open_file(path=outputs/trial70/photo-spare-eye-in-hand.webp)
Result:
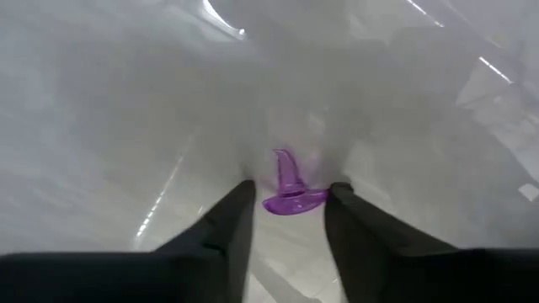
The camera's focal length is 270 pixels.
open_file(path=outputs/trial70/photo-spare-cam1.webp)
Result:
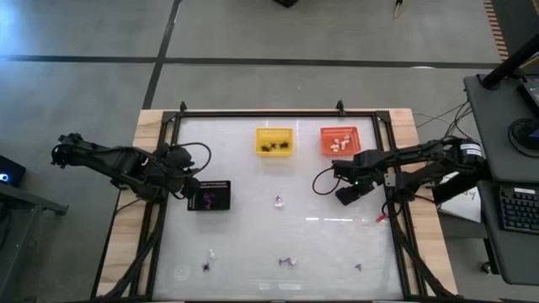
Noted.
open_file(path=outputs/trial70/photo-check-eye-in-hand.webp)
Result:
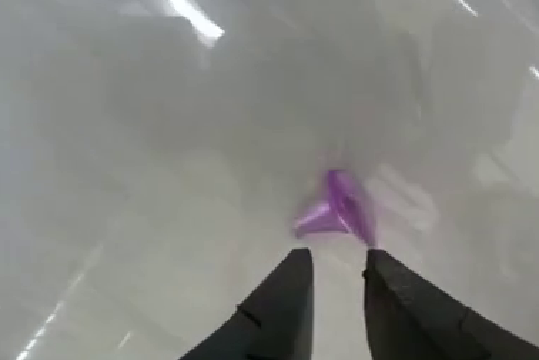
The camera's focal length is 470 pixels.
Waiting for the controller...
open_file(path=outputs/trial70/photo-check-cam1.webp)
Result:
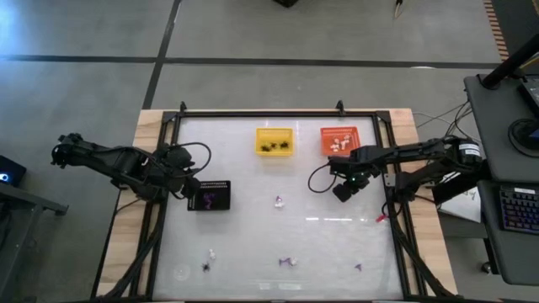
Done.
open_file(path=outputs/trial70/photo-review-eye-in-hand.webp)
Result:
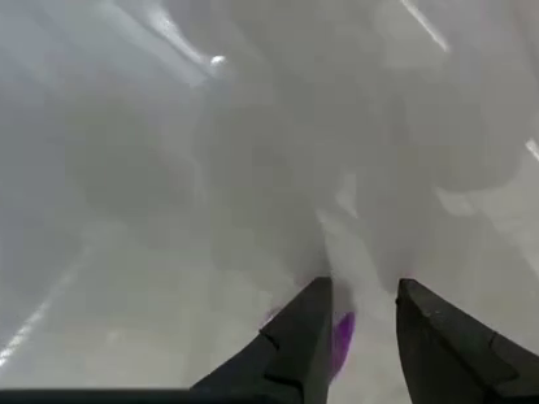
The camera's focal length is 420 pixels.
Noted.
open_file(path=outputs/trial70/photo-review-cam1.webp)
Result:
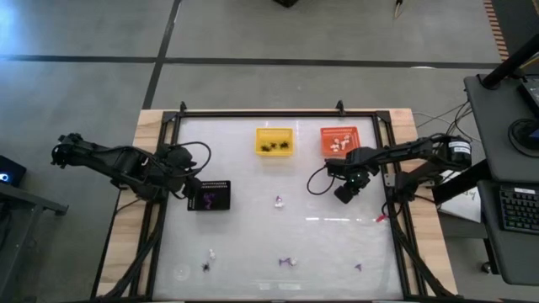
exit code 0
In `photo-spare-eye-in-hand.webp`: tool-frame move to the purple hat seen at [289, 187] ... 0.3cm left, 0.7cm up and 0.6cm back
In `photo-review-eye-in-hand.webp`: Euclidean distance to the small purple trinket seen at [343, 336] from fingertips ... 1.6cm
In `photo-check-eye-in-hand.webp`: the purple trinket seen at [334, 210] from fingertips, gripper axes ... 0.3cm left, 0.8cm up and 2.1cm forward
